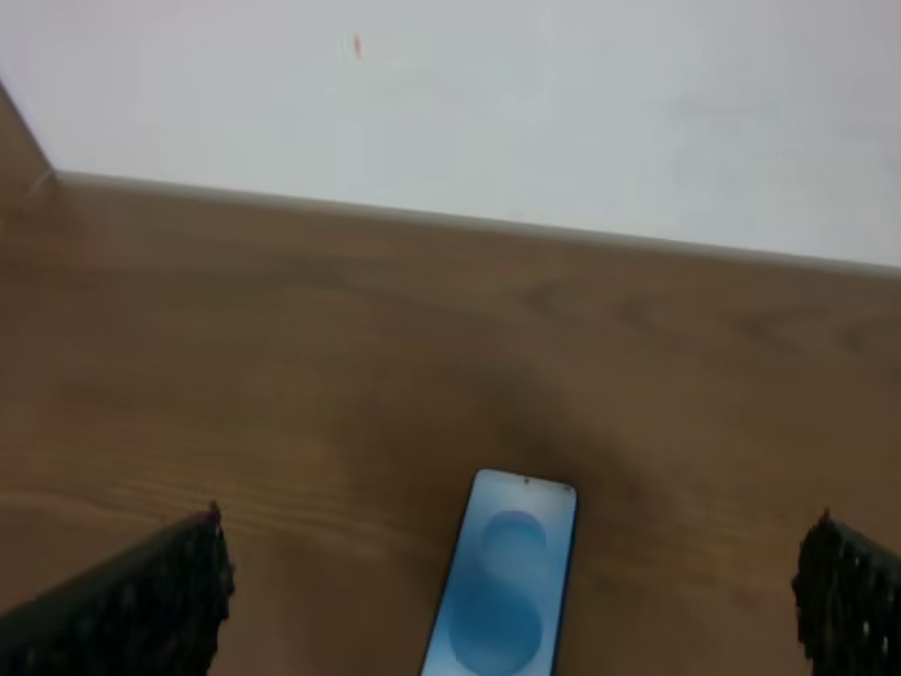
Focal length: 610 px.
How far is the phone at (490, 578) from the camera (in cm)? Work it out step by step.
Actual size ~ 7.3 cm
Edge pixels: (449, 570), (563, 593)
Size in pixels = sqrt((563 - 449)**2 + (593 - 570)**2) = 116 px
Distance from the camera = focal length * actual size / size in pixels = 610 * 7.3 / 116 = 38.4 cm
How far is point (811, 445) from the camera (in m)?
0.467
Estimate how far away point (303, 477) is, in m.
0.426
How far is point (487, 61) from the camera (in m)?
0.497
